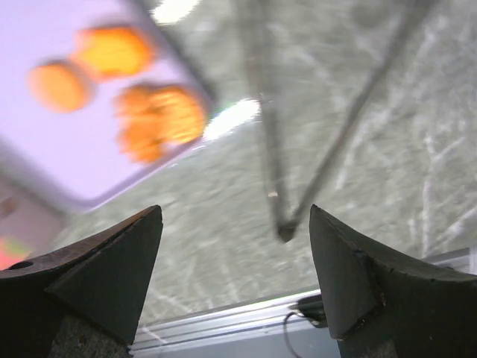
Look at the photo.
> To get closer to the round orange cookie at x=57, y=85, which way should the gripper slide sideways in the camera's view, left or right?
left
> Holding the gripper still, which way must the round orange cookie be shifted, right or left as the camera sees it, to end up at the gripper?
right
